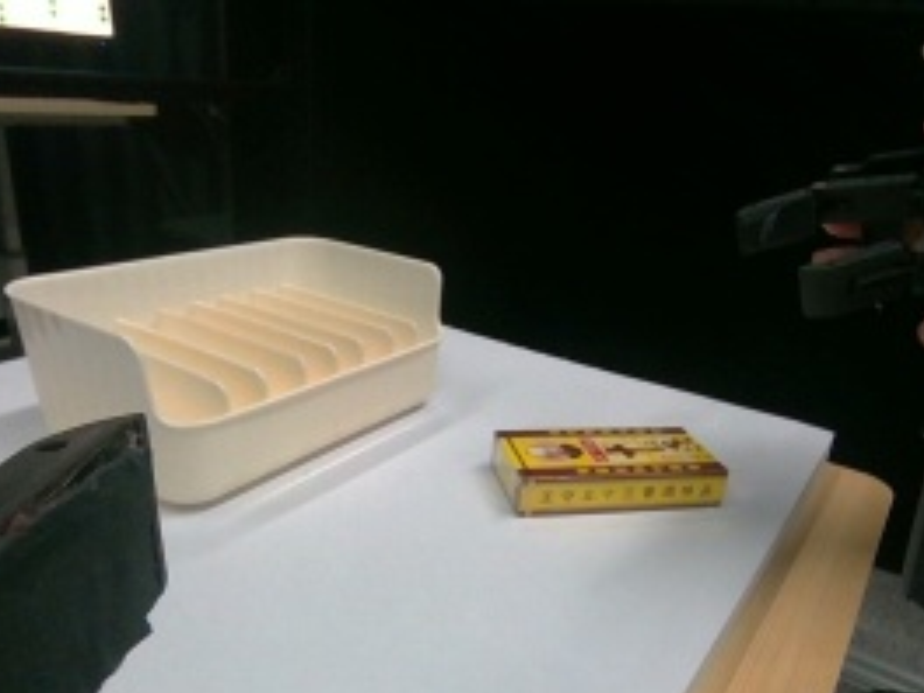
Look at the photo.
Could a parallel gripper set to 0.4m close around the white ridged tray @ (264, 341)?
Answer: yes
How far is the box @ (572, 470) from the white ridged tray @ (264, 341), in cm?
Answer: Estimated: 19.7cm.
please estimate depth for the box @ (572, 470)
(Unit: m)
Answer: Roughly 0.406m from the viewpoint.
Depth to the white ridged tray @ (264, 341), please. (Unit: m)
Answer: It's 0.453m away.
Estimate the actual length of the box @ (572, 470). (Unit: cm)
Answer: About 12.7cm, I think.
